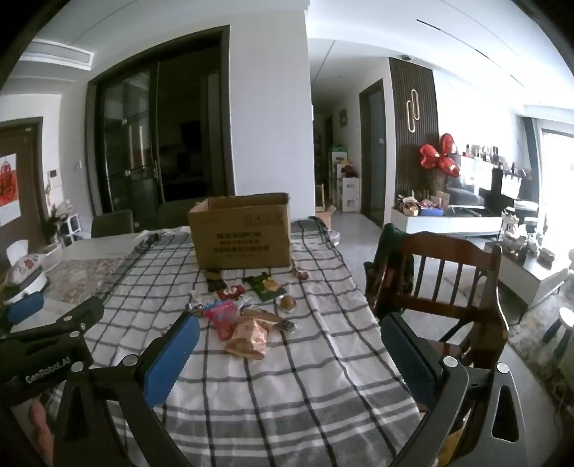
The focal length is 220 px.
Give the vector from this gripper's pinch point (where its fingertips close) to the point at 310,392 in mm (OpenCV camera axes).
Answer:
(23, 136, 93)

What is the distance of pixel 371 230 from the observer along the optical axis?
2.901m

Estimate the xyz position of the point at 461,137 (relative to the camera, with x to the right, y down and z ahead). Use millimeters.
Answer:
(2315, -1489, 2035)

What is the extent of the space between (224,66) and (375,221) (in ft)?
9.273

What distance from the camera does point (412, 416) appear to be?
0.167 m

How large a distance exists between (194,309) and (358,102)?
3873mm

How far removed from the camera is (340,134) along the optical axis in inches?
161.71

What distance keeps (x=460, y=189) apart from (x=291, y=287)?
3.063 metres

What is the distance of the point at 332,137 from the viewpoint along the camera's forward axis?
4.289 metres

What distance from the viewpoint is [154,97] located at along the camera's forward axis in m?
1.296

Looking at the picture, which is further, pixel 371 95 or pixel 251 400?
pixel 371 95

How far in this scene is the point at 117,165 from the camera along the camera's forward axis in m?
1.494

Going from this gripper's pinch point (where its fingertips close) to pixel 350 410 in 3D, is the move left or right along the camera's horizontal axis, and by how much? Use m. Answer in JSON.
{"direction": "right", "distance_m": 0.066}

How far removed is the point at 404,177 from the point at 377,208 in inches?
33.46

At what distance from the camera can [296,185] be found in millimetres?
1597

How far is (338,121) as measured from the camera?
403.0 cm

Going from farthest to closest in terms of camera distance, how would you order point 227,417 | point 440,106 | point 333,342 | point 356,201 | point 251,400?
point 356,201 → point 440,106 → point 333,342 → point 251,400 → point 227,417

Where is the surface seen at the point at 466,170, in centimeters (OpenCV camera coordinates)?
(238.4, -104.1, 215.8)

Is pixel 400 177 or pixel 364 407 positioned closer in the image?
pixel 364 407

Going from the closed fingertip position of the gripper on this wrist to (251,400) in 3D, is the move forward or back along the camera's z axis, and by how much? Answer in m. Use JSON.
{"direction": "forward", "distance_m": 0.084}

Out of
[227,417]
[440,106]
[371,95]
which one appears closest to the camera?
[227,417]

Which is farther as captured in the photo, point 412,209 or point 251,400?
point 412,209

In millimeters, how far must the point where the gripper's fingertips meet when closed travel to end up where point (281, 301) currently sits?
268

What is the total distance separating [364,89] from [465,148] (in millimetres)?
1737

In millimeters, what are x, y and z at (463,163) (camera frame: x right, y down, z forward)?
(2299, -1116, 2112)

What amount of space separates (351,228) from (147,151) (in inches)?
102.74

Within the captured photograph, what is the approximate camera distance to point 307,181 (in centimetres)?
159.0
